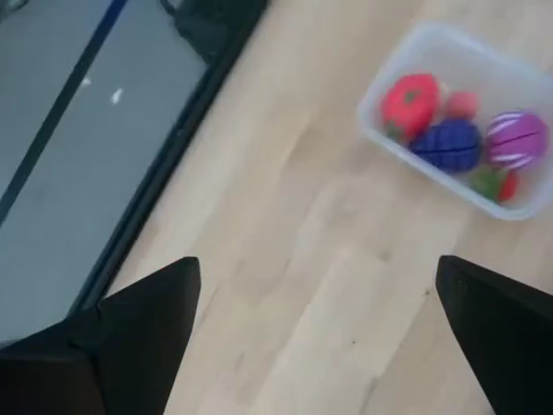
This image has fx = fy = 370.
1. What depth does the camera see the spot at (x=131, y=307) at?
around 7.4 cm
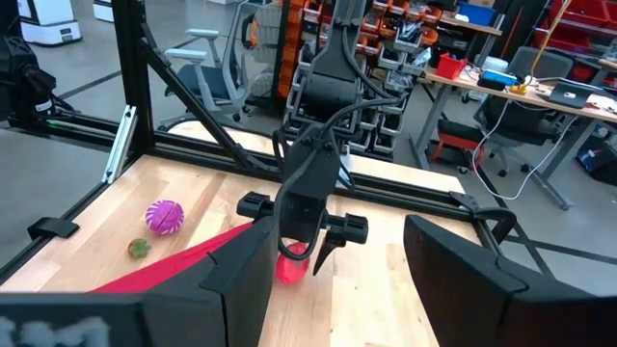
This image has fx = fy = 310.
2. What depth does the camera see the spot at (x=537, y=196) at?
around 255.3 cm
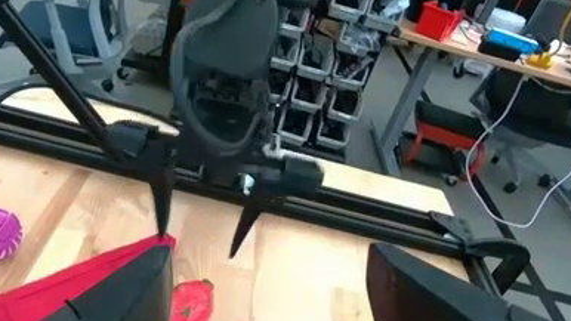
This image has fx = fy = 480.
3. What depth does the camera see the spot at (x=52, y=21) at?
around 182.0 cm
